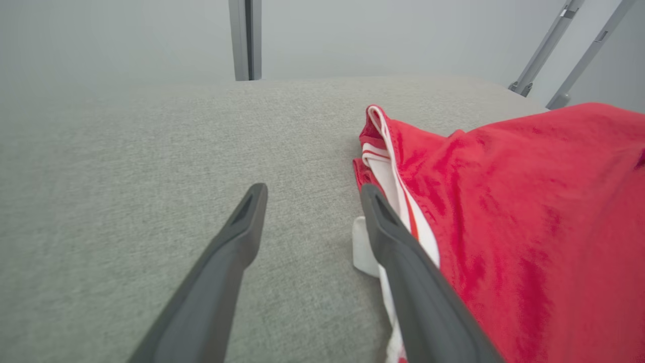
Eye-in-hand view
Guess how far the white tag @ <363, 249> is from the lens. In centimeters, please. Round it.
13 cm
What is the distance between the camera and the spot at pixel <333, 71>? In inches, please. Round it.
26 in
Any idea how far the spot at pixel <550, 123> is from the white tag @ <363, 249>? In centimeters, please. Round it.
18 cm
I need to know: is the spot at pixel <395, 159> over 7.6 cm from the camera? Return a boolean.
True
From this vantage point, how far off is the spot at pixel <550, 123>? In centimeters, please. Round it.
18 cm
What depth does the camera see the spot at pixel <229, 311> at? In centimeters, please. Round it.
7 cm
